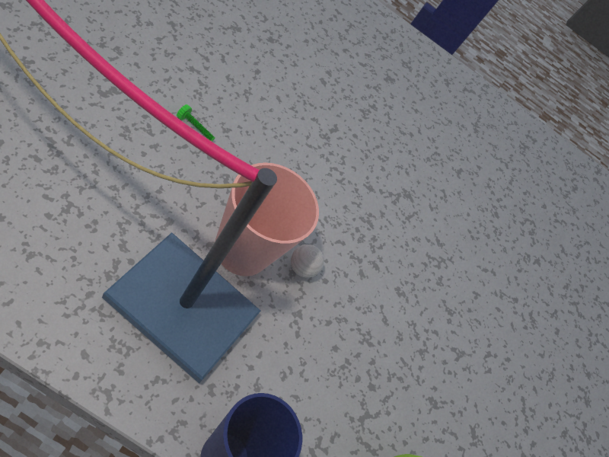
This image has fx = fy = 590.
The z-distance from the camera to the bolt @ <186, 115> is 0.71 m.
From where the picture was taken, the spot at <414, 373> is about 0.68 m away.
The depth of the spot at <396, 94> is 0.91 m.
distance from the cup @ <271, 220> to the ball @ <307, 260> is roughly 0.06 m
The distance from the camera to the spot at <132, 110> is 0.69 m.
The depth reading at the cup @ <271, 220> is 0.66 m.
